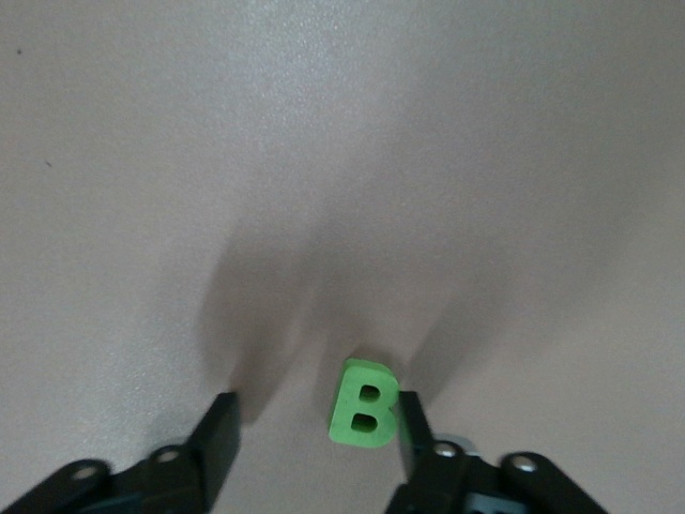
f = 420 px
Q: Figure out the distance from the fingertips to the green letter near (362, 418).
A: around 2 cm
